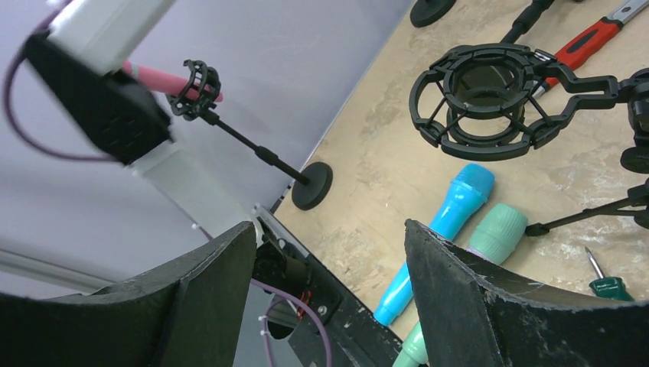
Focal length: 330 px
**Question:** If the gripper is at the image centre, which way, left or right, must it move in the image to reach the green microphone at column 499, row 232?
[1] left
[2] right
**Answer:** [2] right

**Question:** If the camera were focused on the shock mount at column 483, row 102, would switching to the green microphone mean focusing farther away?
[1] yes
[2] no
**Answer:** [1] yes

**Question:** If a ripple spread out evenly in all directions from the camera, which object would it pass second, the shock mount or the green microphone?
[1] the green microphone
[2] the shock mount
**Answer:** [1] the green microphone

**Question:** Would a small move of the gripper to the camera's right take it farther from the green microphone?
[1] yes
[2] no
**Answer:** [2] no

